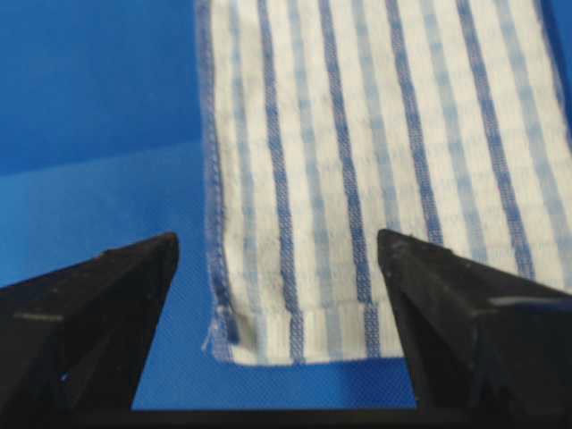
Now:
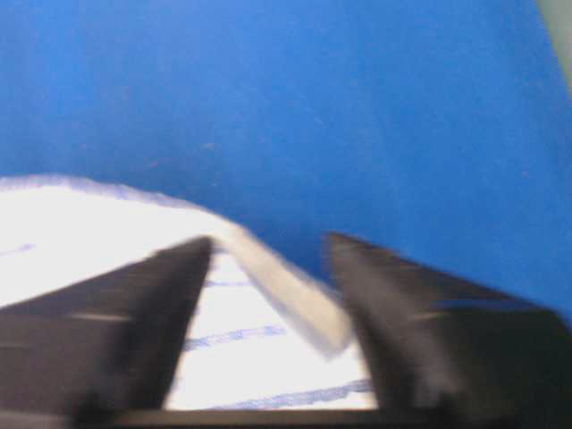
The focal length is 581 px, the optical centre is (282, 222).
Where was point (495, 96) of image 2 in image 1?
out of view
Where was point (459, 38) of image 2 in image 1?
out of view
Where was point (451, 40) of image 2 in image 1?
out of view
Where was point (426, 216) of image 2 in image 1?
out of view
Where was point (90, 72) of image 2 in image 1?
out of view
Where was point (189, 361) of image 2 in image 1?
out of view
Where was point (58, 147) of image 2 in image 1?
out of view
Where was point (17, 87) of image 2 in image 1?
out of view
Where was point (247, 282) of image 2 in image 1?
out of view
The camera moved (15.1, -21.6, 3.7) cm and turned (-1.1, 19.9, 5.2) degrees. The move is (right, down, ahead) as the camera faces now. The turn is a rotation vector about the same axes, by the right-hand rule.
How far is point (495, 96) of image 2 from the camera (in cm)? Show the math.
In image 1: out of view, so can't triangulate
Estimated depth ~ 26.5 cm
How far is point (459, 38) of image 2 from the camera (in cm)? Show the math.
In image 1: out of view, so can't triangulate
Estimated depth ~ 27.1 cm
